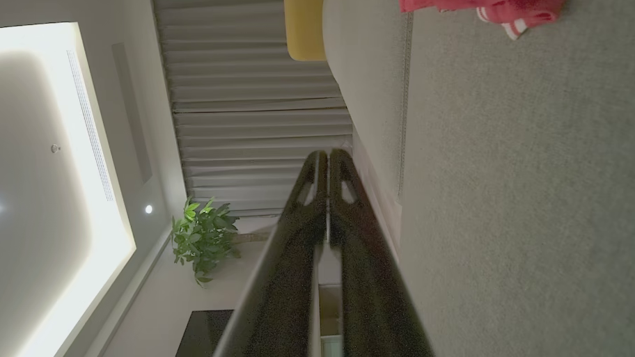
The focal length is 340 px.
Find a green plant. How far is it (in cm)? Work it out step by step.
Location: (205, 230)
Endpoints: (173, 244), (233, 239)
Size in pixels = sqrt((233 - 173)^2 + (244 - 239)^2) = 60 px
Physical size: about 58.0 cm
Distance from the camera = focal length * physical size / size in pixels = 340 * 58.0 / 60 = 328.7 cm
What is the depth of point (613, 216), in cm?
12.7
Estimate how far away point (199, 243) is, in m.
3.34
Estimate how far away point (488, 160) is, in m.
0.21
